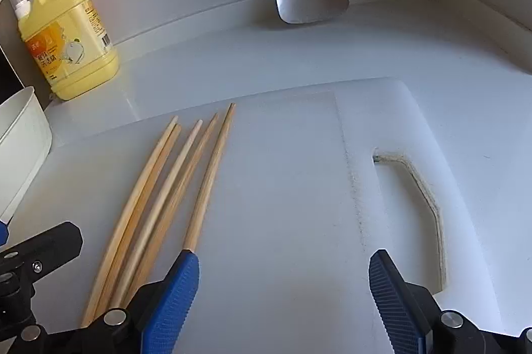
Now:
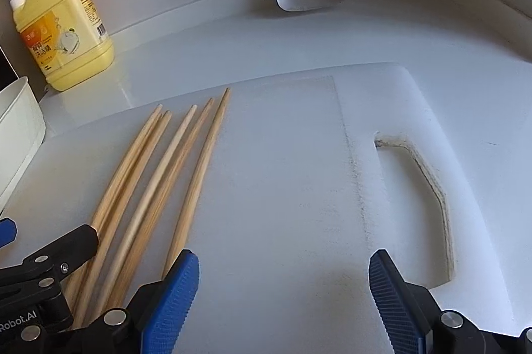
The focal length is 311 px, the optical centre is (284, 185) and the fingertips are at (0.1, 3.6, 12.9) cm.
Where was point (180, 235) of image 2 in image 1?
[189, 244]
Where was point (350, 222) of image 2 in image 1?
[349, 234]
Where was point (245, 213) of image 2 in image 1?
[250, 224]
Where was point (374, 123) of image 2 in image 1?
[373, 139]
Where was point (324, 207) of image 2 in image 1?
[324, 220]
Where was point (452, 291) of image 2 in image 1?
[444, 300]
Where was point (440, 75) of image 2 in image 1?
[438, 88]
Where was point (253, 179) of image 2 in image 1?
[257, 192]
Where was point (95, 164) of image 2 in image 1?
[105, 175]
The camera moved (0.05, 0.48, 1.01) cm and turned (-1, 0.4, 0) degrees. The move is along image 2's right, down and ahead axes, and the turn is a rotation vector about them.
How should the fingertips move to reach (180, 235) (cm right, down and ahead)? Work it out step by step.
Match in image 1: (189, 244)
Lens distortion: small
With the camera's turn undone = (189, 244) rotated by (1, -0.4, 0) degrees = (187, 239)
Parallax in x = 187 - 180 = 7 px, too small to triangulate
Depth ≈ 15.2 cm
Right of the camera ≈ -5.4 cm
Down from the camera ≈ 2.6 cm
From the fingertips = (right, down, depth) - fingertips = (-5.4, 2.6, 15.2) - (0.1, 3.6, 12.9) = (-5.5, -1.0, 2.3) cm
Between the fingers? no
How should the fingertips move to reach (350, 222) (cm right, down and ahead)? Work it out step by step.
Match in image 1: (349, 234)
Lens distortion: small
With the camera's turn undone = (349, 234) rotated by (1, -0.4, 0) degrees = (347, 228)
Parallax in y = 228 - 222 = 6 px, too small to triangulate
Depth ≈ 14.5 cm
Right of the camera = (x - centre x) · depth / focal length = (350 - 284) · 14.5 / 311 = 3.1 cm
Down from the camera = (y - centre y) · depth / focal length = (222 - 185) · 14.5 / 311 = 1.7 cm
From the fingertips = (right, down, depth) - fingertips = (3.1, 1.7, 14.5) - (0.1, 3.6, 12.9) = (3.0, -1.9, 1.6) cm
Between the fingers? no
